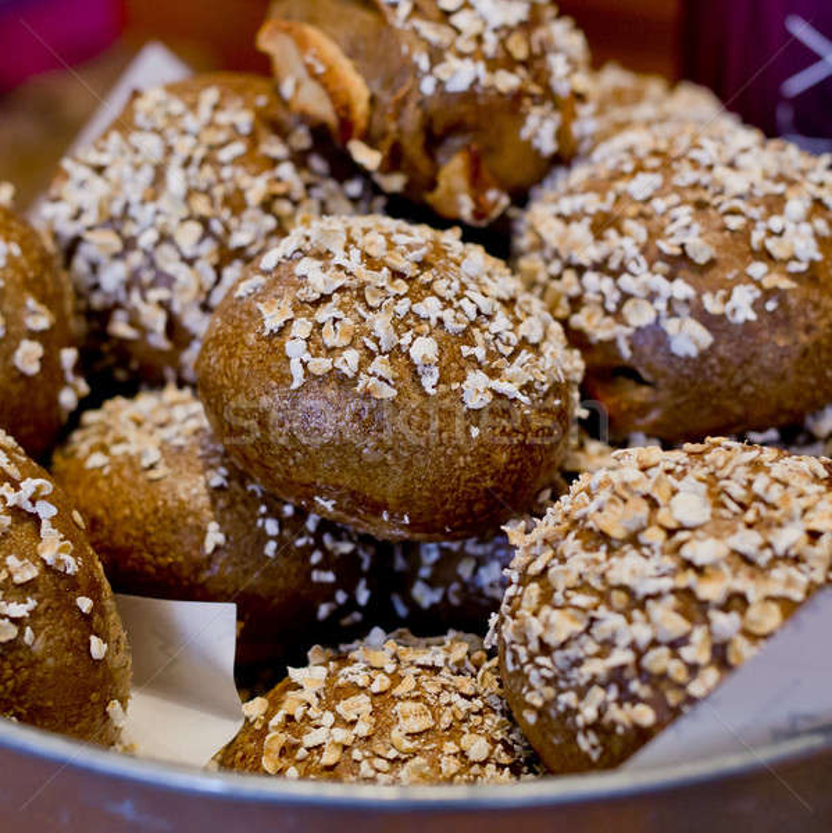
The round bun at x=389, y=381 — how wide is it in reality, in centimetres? 9.0 centimetres
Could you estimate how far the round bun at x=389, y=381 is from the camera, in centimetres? 36.7 centimetres
